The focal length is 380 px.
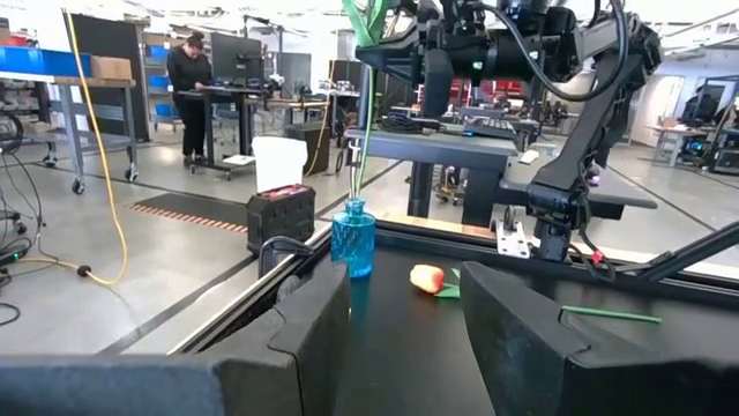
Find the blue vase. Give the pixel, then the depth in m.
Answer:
(353, 236), 0.525 m

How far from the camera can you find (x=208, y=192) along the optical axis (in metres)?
3.575

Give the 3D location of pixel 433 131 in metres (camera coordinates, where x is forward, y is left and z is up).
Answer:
(1.125, -0.182, 0.241)

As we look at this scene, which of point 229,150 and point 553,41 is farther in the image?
point 229,150

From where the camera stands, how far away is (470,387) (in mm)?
353

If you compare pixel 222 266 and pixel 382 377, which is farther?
pixel 222 266

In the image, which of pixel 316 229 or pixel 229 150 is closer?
pixel 316 229

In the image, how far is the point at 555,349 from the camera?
0.061 m

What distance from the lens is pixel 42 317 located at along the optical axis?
168.2 centimetres

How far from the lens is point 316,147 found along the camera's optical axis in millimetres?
4345

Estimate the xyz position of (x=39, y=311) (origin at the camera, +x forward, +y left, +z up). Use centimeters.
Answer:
(171.6, 154.4, -46.3)

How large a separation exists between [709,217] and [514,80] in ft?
15.765

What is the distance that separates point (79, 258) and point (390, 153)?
2.203 m

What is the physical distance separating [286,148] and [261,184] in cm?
37.5

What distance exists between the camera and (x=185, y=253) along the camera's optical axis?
7.785 ft

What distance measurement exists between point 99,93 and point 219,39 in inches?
48.56

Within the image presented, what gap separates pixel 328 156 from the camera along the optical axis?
475.6cm

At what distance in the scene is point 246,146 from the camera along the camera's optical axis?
435.4cm
